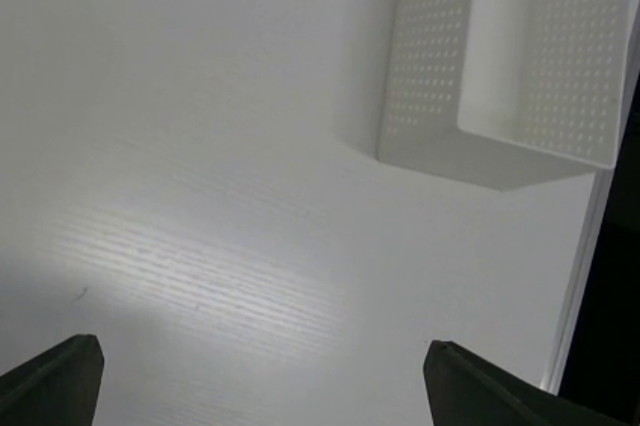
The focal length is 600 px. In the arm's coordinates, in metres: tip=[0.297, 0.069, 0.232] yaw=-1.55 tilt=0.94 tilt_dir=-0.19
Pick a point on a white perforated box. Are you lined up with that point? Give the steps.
White perforated box: pixel (507, 65)
Going straight down, the gripper lands at: (155, 321)
Gap right in the picture ~ 0.278 m
Gap up in the picture ~ 0.198 m
Picture right, in the arm's axes = (cos(yaw), sin(yaw)) = (cos(-1.55), sin(-1.55)) = (0.021, -1.000)
Picture up, in the arm's axes = (-sin(yaw), cos(yaw)) = (1.000, 0.021)
Move = gap right * picture right + gap up * picture up = 0.278 * (0.021, -1.000) + 0.198 * (1.000, 0.021) = (0.204, -0.274) m
Target = tip + move = (0.297, 0.069) + (0.204, -0.274) = (0.501, -0.205) m
Distance to move = sqrt(0.204**2 + (-0.274)**2) = 0.342 m
Lined up (within 0.02 m)? 0.342 >= 0.02, so no
